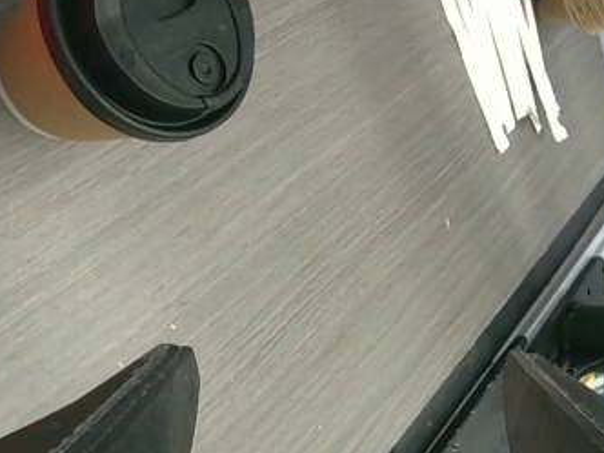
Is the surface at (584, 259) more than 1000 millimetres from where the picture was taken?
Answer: no
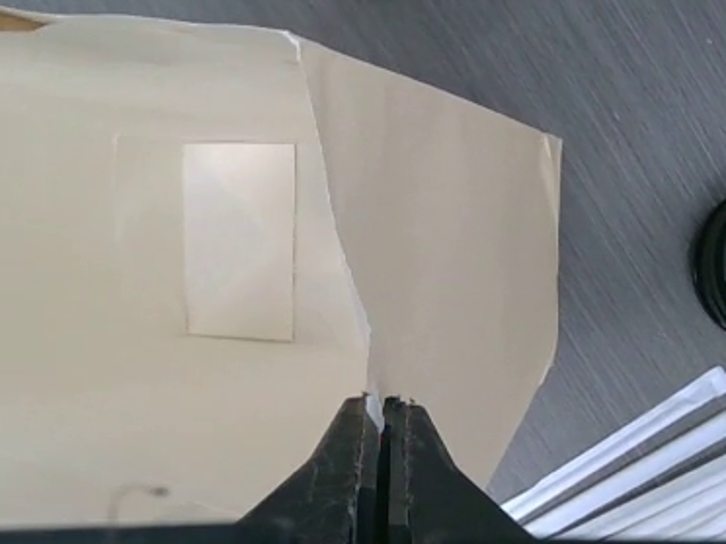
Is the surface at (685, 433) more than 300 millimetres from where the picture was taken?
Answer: yes
